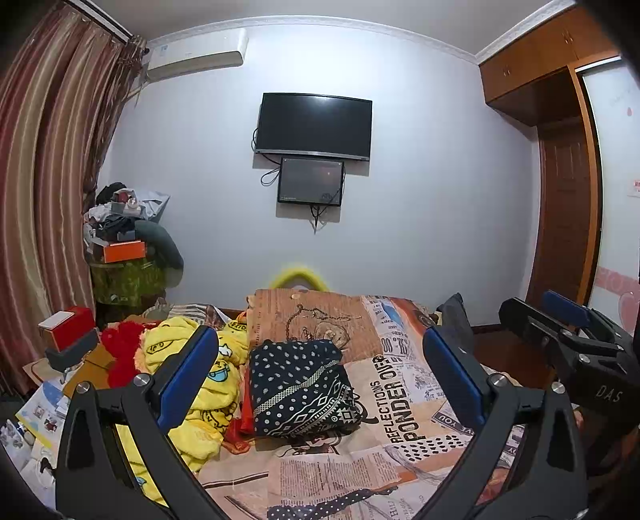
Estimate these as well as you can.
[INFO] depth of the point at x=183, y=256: 1.48 meters
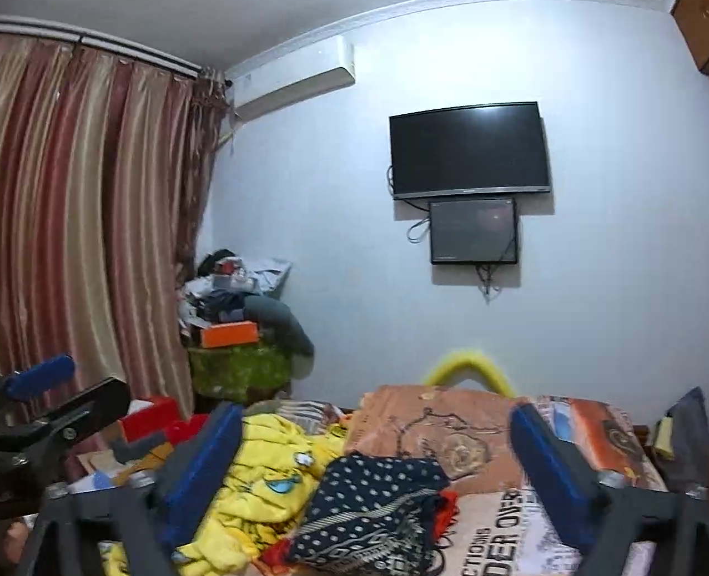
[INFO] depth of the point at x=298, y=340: 1.71 meters
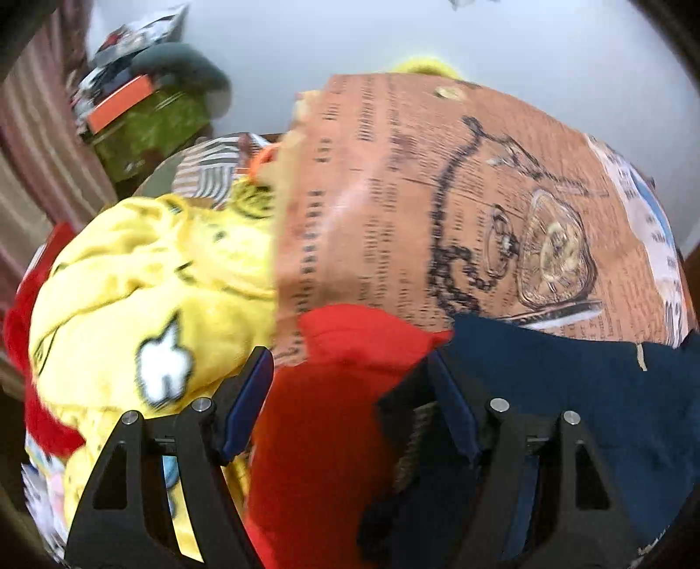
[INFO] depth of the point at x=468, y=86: 0.21 meters
